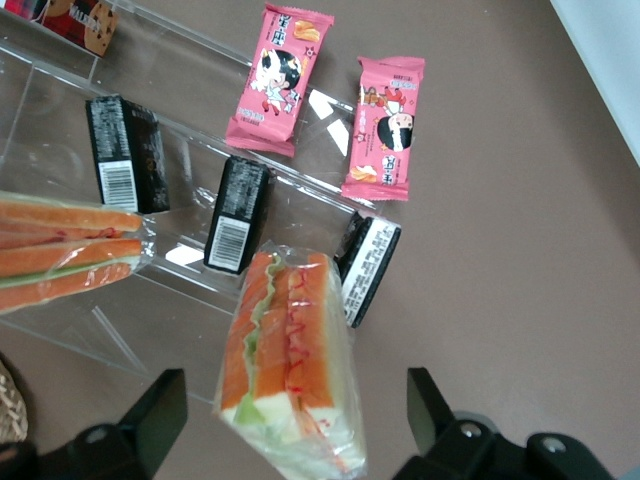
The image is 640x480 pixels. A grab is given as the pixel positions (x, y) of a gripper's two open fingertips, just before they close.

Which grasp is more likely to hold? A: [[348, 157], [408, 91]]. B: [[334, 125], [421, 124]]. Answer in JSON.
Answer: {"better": "B", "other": "too_narrow"}

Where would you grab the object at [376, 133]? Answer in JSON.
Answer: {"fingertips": [[338, 126], [416, 135]]}

